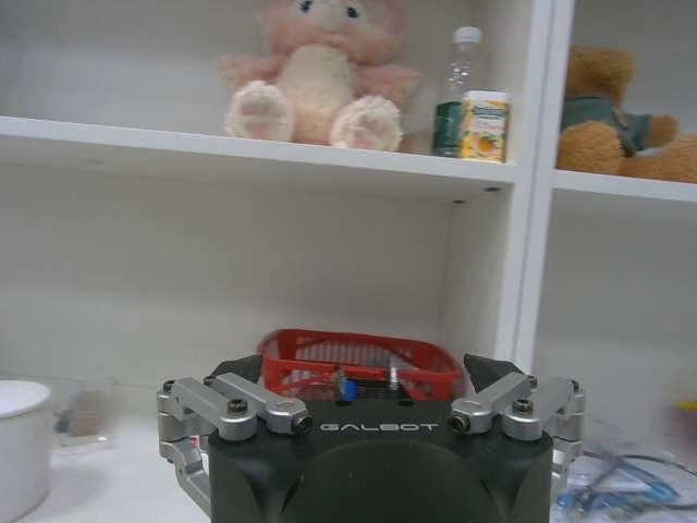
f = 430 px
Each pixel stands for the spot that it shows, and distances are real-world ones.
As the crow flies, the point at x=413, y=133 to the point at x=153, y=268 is 44.4 centimetres.
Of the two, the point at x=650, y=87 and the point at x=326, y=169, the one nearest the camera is the point at x=326, y=169.
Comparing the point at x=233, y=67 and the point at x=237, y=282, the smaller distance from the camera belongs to the point at x=233, y=67.
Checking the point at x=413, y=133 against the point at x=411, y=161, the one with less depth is the point at x=411, y=161.
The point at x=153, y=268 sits 65.6 centimetres from the camera.
